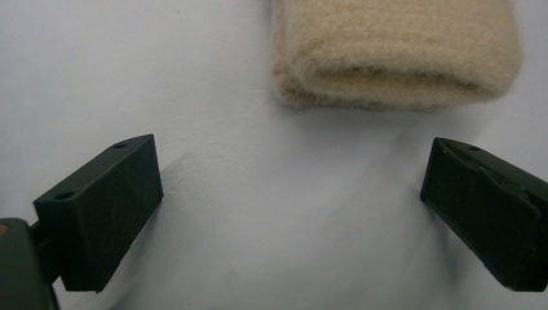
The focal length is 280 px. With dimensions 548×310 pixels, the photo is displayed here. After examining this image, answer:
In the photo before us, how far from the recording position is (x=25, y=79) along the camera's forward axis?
0.382 ft

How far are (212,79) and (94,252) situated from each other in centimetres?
8.0

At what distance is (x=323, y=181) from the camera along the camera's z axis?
102 mm

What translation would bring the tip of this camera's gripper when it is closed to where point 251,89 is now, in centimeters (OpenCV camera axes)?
(-1.4, -2.3, 1.0)

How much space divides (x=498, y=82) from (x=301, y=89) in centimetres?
5.9

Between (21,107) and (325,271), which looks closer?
(325,271)

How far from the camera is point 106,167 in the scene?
0.219 feet

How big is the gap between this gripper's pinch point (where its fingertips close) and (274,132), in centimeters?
0.7

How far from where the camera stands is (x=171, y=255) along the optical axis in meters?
0.090

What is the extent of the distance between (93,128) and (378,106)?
0.112 m

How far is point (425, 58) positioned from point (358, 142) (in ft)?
0.130

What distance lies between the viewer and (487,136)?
11.3 centimetres

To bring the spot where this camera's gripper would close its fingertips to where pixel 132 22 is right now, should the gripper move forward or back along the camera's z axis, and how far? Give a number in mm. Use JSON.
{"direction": "forward", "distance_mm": 23}

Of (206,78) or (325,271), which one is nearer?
(325,271)

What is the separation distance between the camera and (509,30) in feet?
0.253

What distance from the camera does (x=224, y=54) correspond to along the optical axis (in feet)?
0.410

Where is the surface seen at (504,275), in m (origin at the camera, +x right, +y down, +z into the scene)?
(0.051, 0.027, 0.062)

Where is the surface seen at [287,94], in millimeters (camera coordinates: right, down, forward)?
(5, -23, 107)

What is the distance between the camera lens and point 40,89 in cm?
11.5

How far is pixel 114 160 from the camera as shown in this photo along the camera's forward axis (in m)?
0.070

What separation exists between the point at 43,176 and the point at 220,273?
7.3 centimetres

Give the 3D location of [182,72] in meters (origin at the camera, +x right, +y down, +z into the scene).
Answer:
(-0.039, -0.035, 0.120)

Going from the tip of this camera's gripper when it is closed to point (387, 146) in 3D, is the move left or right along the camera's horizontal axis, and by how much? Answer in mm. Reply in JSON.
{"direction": "right", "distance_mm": 39}

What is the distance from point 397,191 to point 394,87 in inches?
1.48
